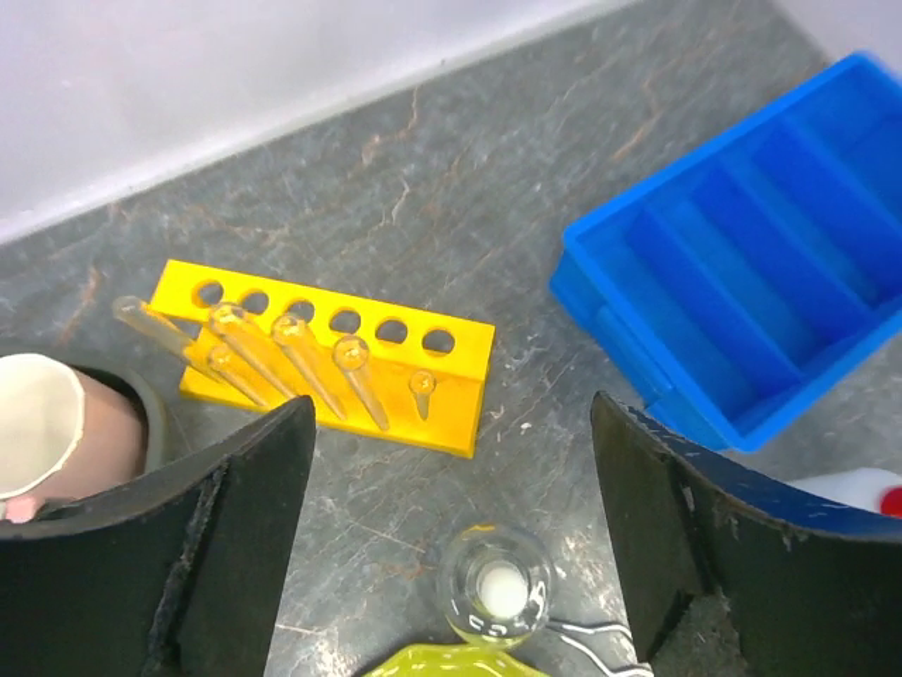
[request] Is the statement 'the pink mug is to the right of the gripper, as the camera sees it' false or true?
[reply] false
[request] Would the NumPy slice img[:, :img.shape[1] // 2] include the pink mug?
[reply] yes
